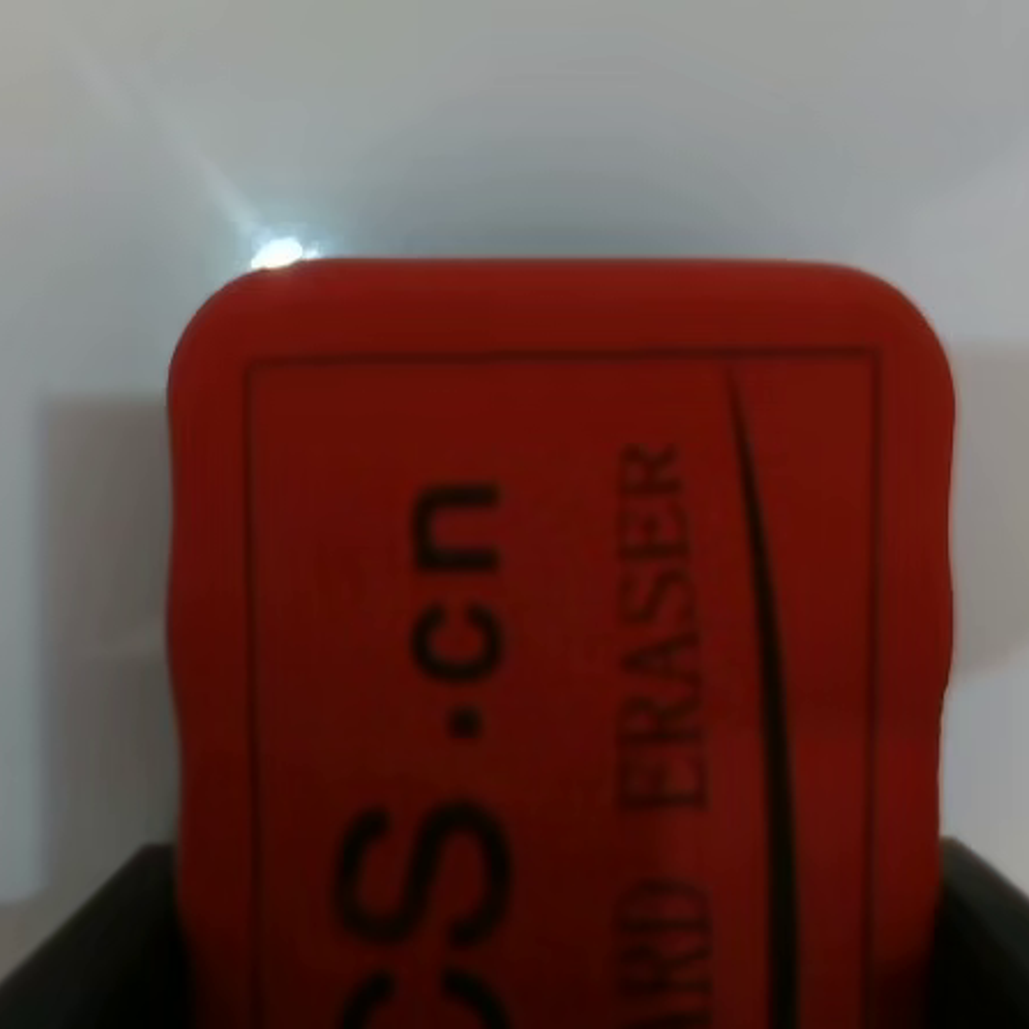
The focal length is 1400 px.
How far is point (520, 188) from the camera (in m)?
0.113
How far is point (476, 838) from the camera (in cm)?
9.0
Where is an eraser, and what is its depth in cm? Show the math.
Location: (564, 667)
Edge pixels: (174, 684), (944, 684)
Size in the image = 944 - 174 = 770 px
Real size ~ 5.0 cm
Depth = focal length * real size / size in the image = 1400 * 5.0 / 770 = 9.1 cm
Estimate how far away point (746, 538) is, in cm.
8.9
